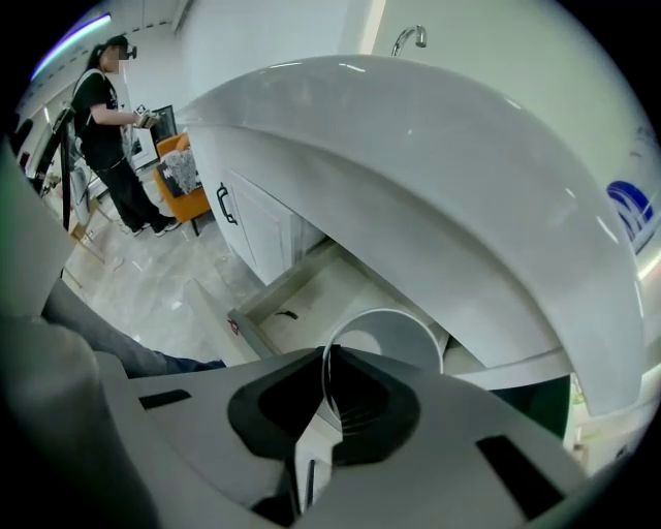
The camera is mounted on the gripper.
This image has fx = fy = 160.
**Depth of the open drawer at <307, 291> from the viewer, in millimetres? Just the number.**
270

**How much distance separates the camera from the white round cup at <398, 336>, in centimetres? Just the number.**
12.0

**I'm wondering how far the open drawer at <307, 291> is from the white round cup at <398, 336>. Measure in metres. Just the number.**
0.181

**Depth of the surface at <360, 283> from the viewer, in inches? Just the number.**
11.6

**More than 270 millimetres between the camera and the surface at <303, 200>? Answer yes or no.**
no

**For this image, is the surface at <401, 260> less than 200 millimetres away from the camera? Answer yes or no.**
yes

